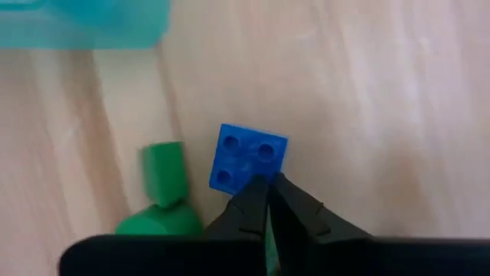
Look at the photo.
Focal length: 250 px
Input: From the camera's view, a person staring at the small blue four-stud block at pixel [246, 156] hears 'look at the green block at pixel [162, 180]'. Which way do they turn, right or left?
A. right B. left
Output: B
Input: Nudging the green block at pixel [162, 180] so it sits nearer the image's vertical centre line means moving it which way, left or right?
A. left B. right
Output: B
